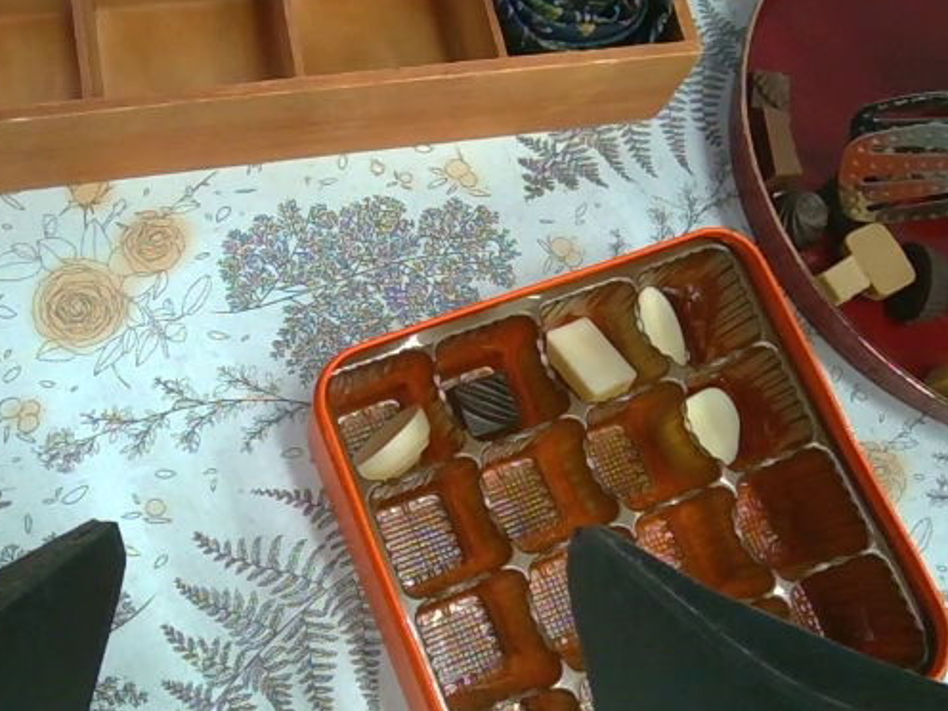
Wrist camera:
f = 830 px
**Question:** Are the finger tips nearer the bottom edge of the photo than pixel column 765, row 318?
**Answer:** Yes.

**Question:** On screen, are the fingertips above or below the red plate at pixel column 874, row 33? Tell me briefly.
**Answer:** In the 2D image, the fingertips are below the red plate at pixel column 874, row 33.

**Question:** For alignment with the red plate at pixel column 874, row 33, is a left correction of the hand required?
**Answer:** No

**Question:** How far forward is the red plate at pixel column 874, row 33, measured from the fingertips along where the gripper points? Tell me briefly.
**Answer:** Looks like 0.343 m.

